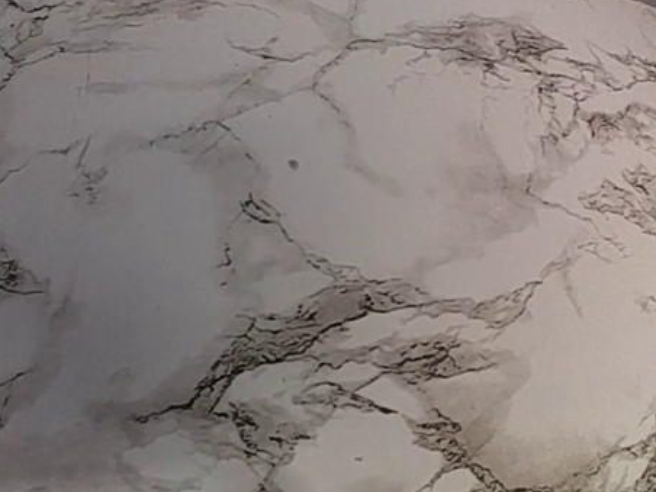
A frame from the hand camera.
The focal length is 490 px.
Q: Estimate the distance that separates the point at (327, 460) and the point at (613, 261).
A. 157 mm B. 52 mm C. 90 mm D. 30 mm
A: A
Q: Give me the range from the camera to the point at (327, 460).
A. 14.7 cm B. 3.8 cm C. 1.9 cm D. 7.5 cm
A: A
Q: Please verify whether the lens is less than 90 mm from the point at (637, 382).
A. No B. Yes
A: A
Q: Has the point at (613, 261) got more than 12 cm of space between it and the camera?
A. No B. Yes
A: B
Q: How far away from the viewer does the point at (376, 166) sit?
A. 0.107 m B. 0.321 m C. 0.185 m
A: C
